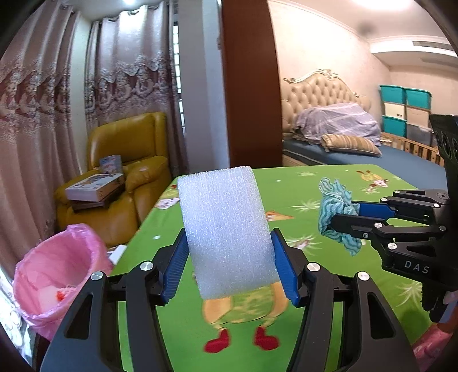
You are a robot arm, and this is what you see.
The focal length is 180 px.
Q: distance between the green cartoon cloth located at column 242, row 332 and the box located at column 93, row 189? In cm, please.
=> 105.4
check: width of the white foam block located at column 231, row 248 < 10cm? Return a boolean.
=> True
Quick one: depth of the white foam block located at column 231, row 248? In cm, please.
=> 10.2
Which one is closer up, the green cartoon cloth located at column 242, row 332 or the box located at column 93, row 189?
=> green cartoon cloth
